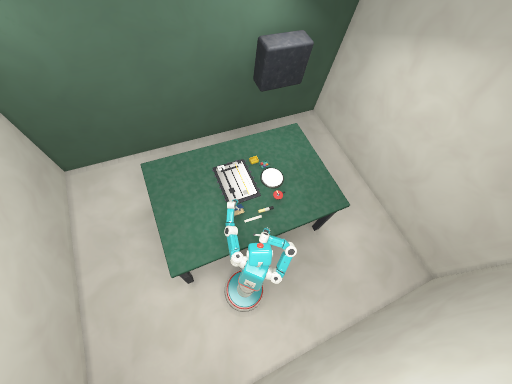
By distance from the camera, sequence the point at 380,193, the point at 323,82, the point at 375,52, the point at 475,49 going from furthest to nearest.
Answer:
the point at 323,82, the point at 380,193, the point at 375,52, the point at 475,49

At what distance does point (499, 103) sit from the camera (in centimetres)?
179.7

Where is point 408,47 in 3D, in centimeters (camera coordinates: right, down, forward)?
(144.7, -137.1, 226.8)

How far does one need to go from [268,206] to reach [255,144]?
71.2cm

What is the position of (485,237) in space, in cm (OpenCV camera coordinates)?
(208.0, 41.2, 216.7)

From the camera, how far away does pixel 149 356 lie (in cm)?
216.2

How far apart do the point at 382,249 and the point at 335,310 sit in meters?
0.97

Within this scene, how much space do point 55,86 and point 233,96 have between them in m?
1.75

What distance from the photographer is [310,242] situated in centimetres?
284.2

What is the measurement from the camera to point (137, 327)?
2254 mm

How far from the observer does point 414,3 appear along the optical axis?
2.11 m

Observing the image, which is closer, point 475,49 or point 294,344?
point 475,49

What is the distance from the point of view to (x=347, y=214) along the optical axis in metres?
3.08

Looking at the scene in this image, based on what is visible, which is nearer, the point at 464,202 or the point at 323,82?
the point at 464,202

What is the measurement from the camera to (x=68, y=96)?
2195mm

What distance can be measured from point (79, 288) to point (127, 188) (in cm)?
114.7

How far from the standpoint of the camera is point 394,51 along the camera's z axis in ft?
7.88

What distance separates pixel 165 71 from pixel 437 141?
2.73 meters

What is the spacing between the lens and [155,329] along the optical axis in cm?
226.2

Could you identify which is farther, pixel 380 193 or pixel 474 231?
pixel 380 193

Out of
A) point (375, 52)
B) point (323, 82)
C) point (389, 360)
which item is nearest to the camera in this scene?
point (389, 360)

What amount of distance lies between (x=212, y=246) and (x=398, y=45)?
260.3 centimetres

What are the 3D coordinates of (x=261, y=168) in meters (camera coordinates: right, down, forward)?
(0.054, -0.231, 2.345)
